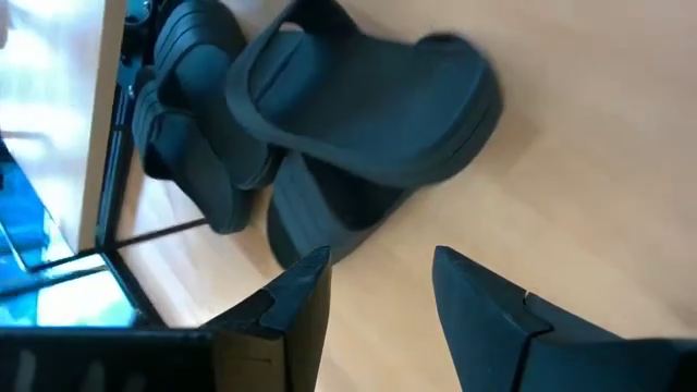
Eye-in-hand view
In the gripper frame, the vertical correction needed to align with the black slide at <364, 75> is 0.05 m up.
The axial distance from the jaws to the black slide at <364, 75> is 0.16 m.
